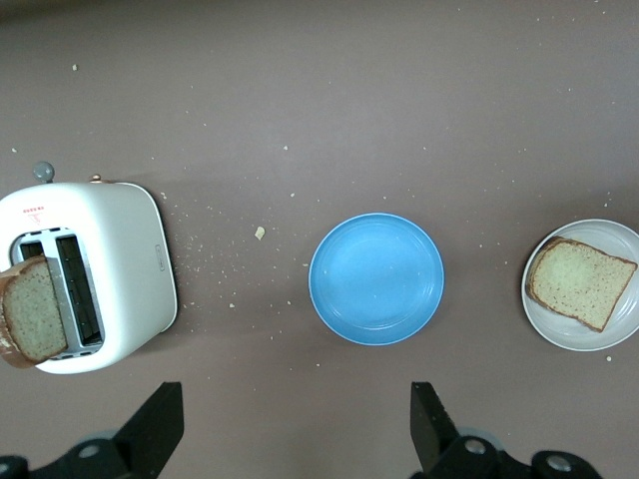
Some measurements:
What is the toaster at <98, 232>'s position relative to the fingertips, in the tool frame?
Answer: Left by 242 mm, then up by 52 mm, then forward by 272 mm.
What is the Euclidean distance from the gripper fingertips to the blue plate at <375, 274>?
Answer: 432 mm.
In this image, how far are the gripper's fingertips from the bread slice at <32, 329>?
Answer: 378 mm.
